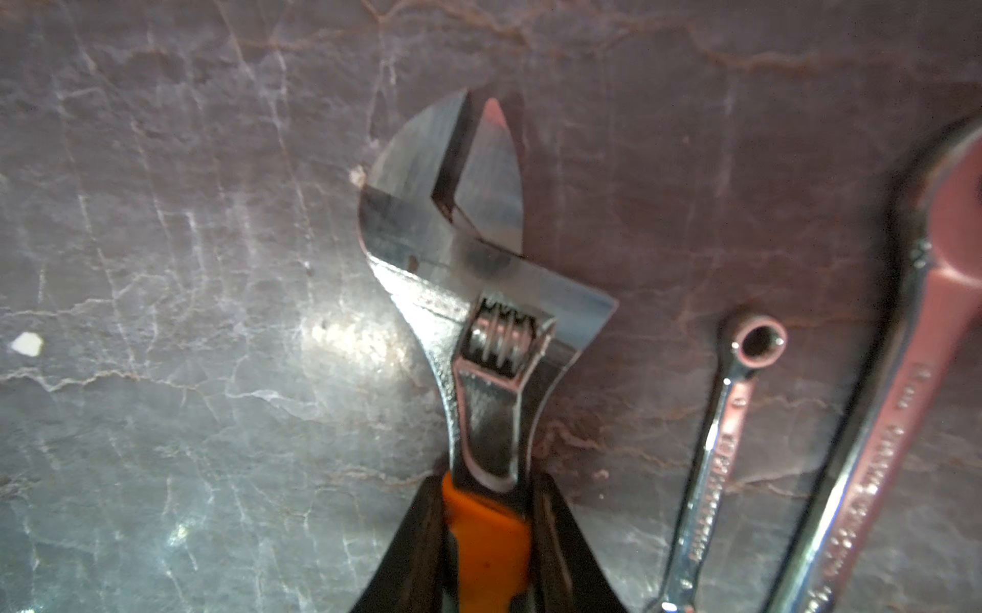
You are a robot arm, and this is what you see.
Which way, up or down in the wrist camera picture, should the jaws move so they point straight at the larger spanner at (876, 424)?
Answer: up
In the wrist view, how should the gripper be shifted to sit in line with the adjustable wrench at (467, 254), in cm? Round it.
Answer: 0 left / 6 up
Checking: how far is the larger spanner at (876, 424) from my camera right now, in cm? Round it. Just the number.
Answer: 9
How much lateral travel brings the tool tip in line with the larger spanner at (876, 424), in cm? Round it.
Answer: 10 right
